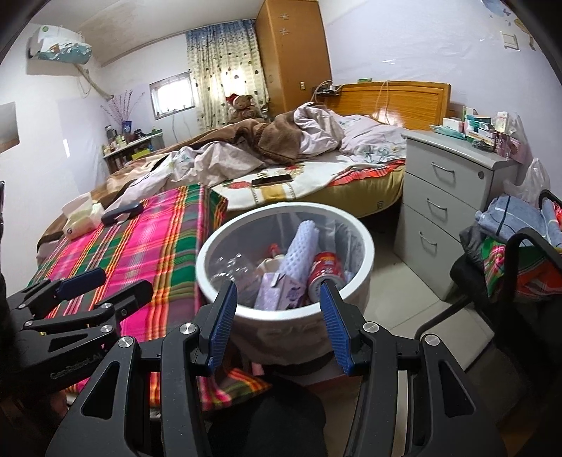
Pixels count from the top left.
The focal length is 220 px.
Question: Give me the range from the camera to the spot at pixel [222, 258].
Answer: approx. 32.9 cm

Question: Find the white trash bin and give the pixel.
Answer: [211, 253]

Question: Estimate, in the real 3D scene, the distance from the spot at pixel [281, 84] to the spot at pixel [145, 89].
Answer: approx. 180.7 cm

Question: Tell me if the red can is beyond 46 cm from the camera.
Answer: no

